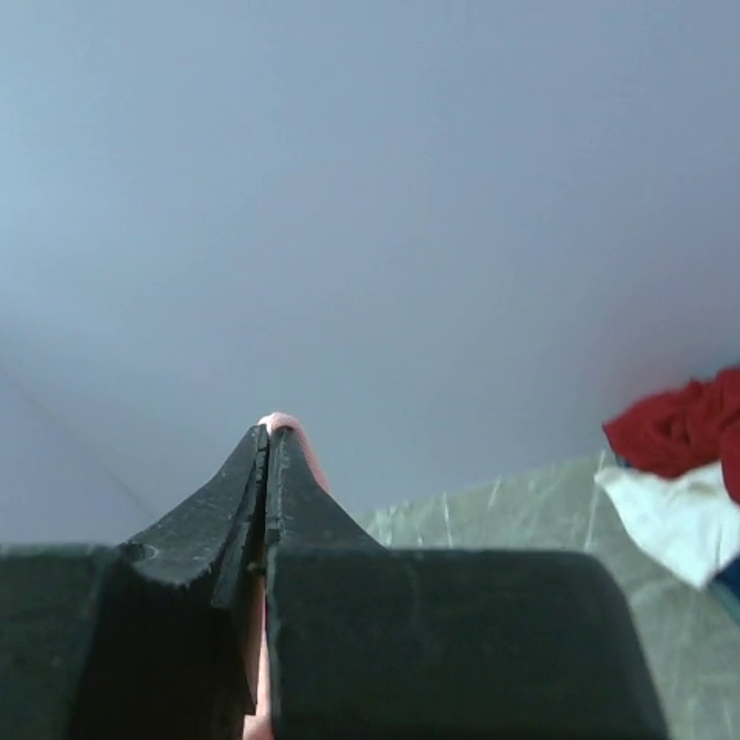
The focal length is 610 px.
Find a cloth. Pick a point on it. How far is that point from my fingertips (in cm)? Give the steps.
Where the fingertips would meet: pixel (271, 442), depth ≈ 14.9 cm
Cloth: pixel (686, 523), depth ≈ 57.3 cm
Ahead = object depth - fingertip depth = 57.3 - 14.9 = 42.4 cm
Right of the fingertips ≈ 38.2 cm
Down from the fingertips ≈ 13.1 cm
Distance = √(ahead² + right² + down²) = √(42.4² + 38.2² + 13.1²) = 58.6 cm
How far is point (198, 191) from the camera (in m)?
0.756
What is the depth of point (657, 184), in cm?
61.9
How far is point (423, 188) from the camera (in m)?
0.684
